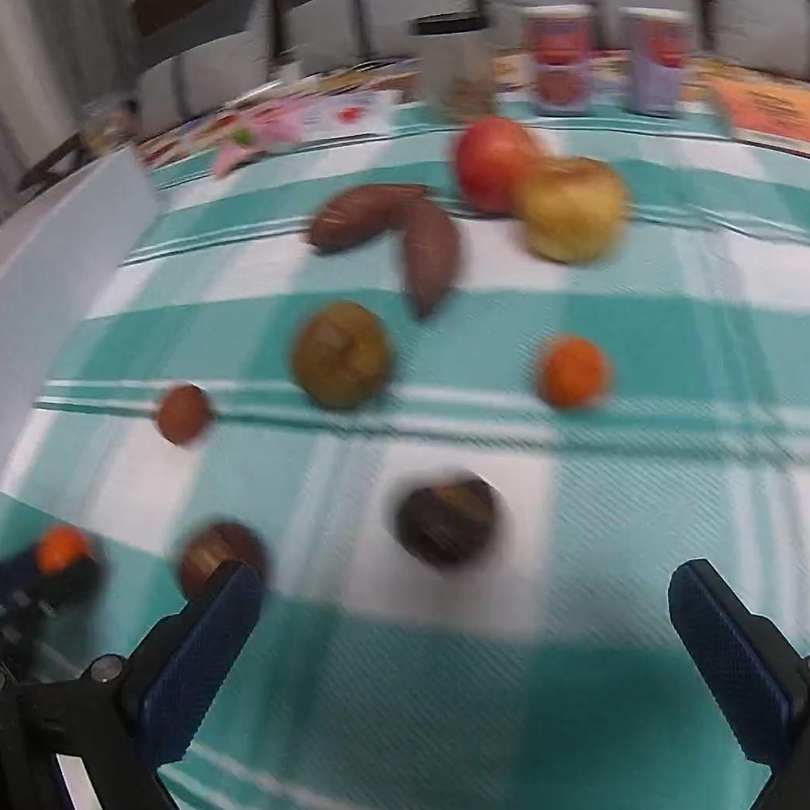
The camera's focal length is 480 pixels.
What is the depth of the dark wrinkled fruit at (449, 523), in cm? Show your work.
Physical size ≈ 3.6 cm
Endpoints: (392, 528), (499, 519)
Size in pixels = √((499 - 392)² + (528 - 519)²) = 107 px
Distance = focal length · physical size / size in pixels = 480 · 3.6 / 107 = 16.1 cm
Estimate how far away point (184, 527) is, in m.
0.20
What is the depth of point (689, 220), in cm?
27.6
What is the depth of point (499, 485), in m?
0.19
